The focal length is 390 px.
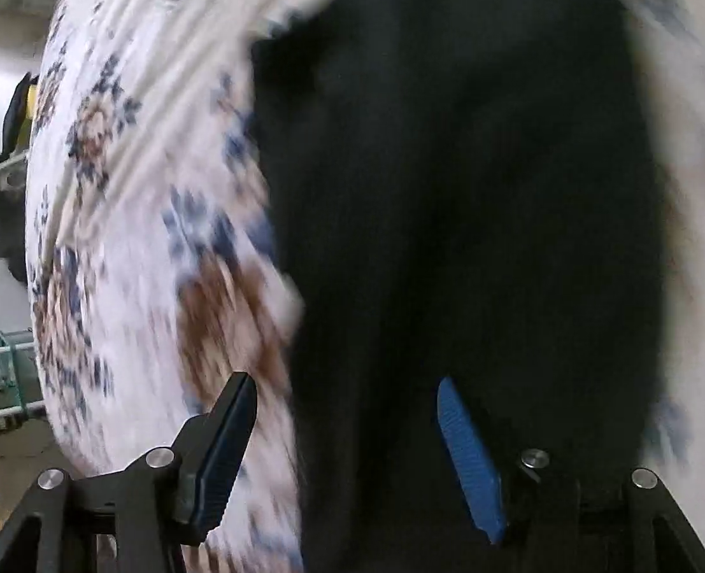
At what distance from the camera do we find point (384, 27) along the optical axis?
0.772 feet

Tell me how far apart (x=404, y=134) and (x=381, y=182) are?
0.114 ft

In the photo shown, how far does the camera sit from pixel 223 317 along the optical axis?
32.9 centimetres

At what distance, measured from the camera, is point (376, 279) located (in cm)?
25.0

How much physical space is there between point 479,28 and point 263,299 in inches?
9.95

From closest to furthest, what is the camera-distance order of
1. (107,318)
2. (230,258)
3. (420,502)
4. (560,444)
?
(560,444)
(420,502)
(230,258)
(107,318)

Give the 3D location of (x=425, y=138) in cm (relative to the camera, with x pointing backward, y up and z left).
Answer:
(-22.8, 9.2, -4.6)

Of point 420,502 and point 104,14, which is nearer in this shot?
point 420,502

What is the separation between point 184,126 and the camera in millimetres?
354

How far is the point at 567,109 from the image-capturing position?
7.30 inches

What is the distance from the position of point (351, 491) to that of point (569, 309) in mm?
203

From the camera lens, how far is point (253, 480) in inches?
13.07

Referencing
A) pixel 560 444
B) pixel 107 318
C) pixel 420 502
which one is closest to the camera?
pixel 560 444

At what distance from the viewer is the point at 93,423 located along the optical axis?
1.767 ft

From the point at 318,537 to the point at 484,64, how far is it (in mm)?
380

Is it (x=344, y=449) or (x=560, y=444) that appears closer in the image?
(x=560, y=444)

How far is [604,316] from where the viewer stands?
18.4cm

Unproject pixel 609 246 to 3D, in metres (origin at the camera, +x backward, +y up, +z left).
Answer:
(-0.182, 0.021, -0.141)

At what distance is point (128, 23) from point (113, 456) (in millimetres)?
683

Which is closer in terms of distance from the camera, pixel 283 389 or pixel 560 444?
pixel 560 444

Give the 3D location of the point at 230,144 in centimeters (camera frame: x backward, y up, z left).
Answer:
(-31.9, 12.6, 10.8)

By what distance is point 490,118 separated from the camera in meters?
0.208

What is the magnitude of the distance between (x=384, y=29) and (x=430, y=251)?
0.538ft
